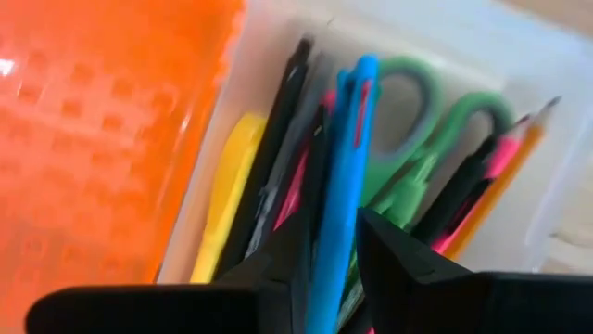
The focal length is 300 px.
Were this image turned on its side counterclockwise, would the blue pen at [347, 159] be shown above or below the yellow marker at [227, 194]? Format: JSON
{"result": "above"}

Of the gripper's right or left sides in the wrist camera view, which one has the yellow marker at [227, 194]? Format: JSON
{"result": "left"}

